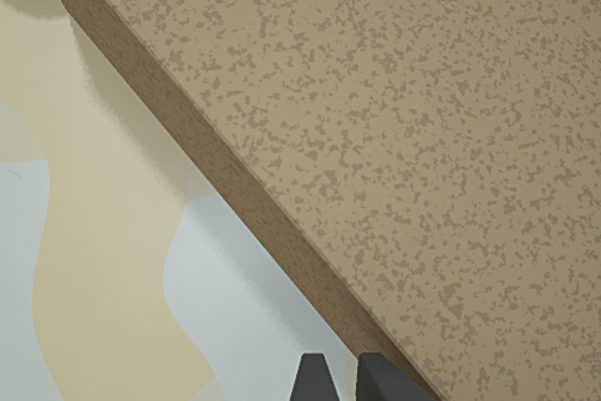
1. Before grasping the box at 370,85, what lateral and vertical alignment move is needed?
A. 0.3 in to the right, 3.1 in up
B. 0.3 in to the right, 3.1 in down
A
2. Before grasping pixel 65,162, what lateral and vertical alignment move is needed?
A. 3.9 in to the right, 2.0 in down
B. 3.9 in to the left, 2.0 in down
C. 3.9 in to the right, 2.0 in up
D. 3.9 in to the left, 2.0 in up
D
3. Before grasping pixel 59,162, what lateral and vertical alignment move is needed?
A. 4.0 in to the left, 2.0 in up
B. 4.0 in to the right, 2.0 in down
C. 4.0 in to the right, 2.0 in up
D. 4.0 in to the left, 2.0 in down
A
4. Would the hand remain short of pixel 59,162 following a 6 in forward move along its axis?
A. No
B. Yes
A
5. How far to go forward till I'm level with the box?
0.6 in
